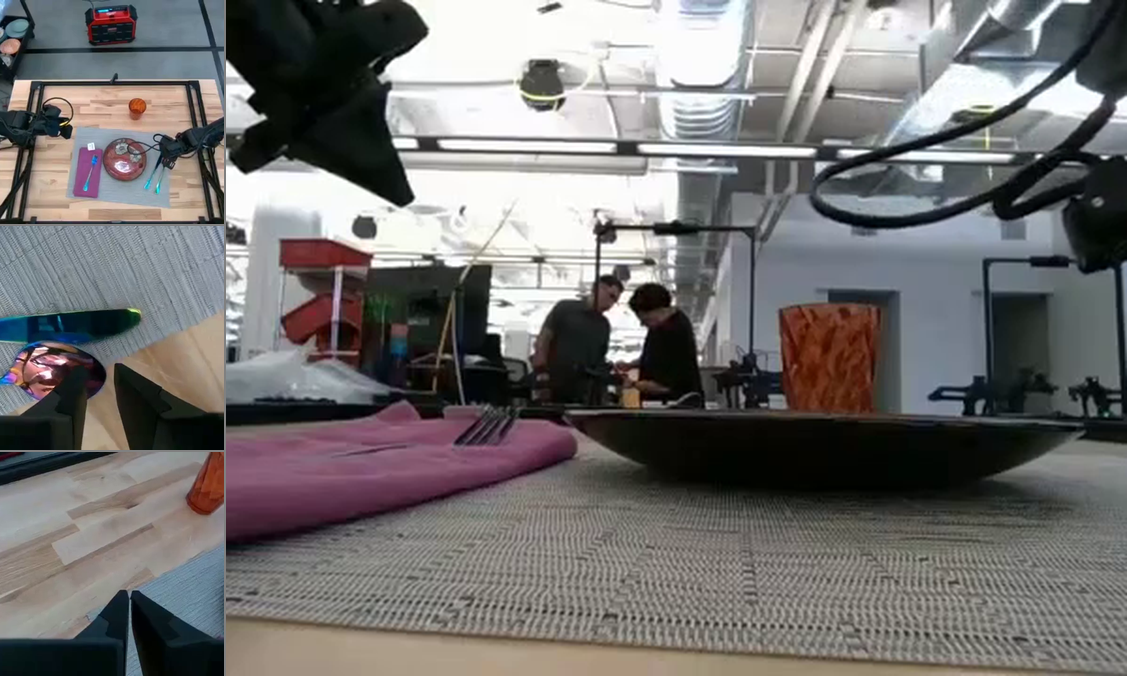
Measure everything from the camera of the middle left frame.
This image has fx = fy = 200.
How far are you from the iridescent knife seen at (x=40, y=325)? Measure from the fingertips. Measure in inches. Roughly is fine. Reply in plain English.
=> approx 2 in
